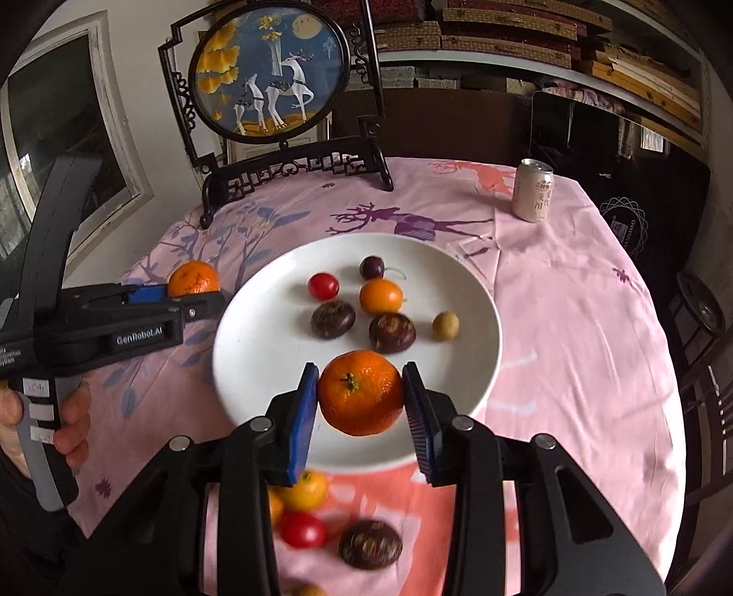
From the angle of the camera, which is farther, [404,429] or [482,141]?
[482,141]

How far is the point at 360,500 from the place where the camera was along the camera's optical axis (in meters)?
0.16

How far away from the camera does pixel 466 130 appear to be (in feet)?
3.02

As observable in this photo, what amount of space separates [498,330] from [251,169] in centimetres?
53.1

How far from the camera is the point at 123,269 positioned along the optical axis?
95.3 centimetres

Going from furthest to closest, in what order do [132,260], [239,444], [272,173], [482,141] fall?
[132,260] → [482,141] → [272,173] → [239,444]

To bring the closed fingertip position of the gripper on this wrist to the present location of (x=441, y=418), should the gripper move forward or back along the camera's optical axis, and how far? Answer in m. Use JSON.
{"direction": "back", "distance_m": 0.049}

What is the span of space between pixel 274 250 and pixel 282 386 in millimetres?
218

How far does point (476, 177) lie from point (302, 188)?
357 mm

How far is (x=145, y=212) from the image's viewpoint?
3.319 ft

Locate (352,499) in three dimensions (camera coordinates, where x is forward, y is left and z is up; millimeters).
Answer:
(165, 7, -143)

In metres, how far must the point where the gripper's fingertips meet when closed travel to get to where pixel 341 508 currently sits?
0.12

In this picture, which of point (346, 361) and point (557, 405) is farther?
point (557, 405)

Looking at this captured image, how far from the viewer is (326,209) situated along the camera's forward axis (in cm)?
45.0

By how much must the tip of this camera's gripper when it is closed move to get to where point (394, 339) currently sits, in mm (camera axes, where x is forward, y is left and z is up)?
(102, -25, 3)

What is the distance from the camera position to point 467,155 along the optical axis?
3.223 ft

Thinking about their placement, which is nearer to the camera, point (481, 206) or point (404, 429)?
point (404, 429)

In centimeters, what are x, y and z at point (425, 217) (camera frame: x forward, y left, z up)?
(39.8, -9.3, 12.0)

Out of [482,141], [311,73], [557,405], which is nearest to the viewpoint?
[557,405]

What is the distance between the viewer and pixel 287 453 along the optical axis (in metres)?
0.07

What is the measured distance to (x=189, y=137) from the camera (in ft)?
1.40

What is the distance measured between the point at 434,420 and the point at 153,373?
1.059 ft

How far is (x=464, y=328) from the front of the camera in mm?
241

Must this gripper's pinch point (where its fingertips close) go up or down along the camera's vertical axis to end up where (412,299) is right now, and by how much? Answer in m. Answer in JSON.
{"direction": "up", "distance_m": 0.037}

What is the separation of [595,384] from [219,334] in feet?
1.17

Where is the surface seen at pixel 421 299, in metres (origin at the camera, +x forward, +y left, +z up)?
(0.281, -0.060, 0.000)

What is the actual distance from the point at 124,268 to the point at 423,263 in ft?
4.42
